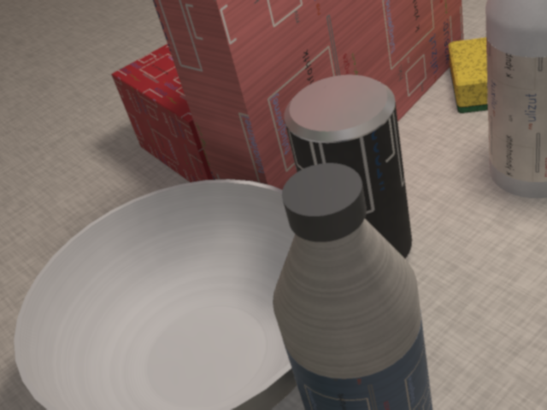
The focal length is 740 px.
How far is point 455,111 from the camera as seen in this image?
60.6 cm

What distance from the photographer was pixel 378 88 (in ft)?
1.419

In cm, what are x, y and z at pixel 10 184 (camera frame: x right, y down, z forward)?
(-23.2, -1.8, 66.2)

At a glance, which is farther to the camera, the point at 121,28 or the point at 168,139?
the point at 121,28

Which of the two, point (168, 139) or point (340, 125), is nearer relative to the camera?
point (340, 125)

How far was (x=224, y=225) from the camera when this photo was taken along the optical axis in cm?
50.1

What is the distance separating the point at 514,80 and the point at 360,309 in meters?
0.242

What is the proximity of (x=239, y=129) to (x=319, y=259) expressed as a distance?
213 mm

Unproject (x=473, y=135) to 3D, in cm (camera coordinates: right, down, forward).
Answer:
(15.8, -5.5, 57.7)

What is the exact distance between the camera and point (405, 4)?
0.566 meters

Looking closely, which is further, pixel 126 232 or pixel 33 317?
pixel 126 232

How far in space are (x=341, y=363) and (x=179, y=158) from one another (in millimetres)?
334

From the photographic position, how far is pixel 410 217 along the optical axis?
52.2 centimetres

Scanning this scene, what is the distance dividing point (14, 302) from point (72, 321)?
9.9 centimetres

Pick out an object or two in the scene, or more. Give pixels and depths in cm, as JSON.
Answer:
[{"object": "bowl", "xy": [163, 306], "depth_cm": 49.7}, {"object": "bottle", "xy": [347, 301], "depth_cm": 28.0}]

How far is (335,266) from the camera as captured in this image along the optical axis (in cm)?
27.6

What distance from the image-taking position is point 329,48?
505mm

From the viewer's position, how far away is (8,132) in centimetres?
73.1
